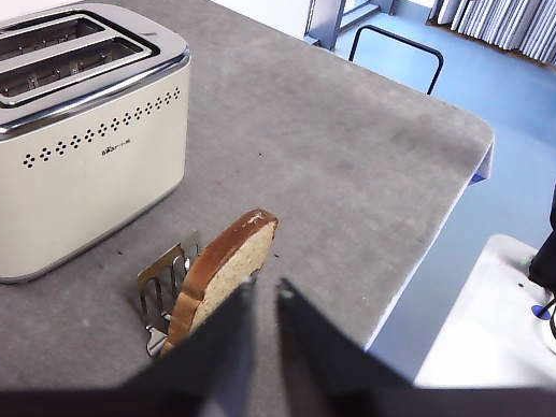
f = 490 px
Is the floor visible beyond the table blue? Yes, the floor beyond the table is blue.
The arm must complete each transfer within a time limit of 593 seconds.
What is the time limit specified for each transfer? 593 seconds
The toaster seen at <55, 143> and the spot at <52, 117>: distance, in cm? About 2.2 centimetres
Would you say the toaster seen at <55, 143> lies more than 20 centimetres from where the camera is? Return a boolean. True
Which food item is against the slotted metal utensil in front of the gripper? A slice of bread is against the slotted metal utensil.
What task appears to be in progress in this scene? The task appears to be handling a slice of bread with a utensil, likely to place it in the toaster.
Report the point-to-point distance between the bread seen at <228, 265> and the spot at <509, 201>. Answer in cm. About 209.0 centimetres
